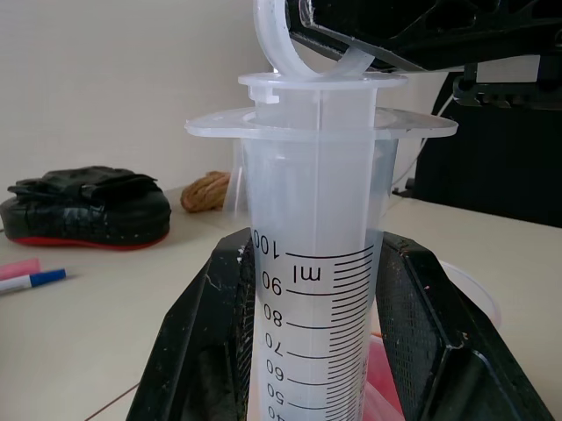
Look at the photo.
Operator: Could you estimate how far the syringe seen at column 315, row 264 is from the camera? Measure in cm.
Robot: 8.1
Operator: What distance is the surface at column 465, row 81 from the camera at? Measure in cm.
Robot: 11.5
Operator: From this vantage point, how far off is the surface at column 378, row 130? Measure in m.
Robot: 0.072
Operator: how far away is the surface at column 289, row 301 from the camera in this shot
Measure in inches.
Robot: 3.4
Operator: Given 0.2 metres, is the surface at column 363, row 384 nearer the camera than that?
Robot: Yep
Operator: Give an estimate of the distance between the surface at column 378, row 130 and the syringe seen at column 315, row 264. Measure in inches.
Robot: 1.3
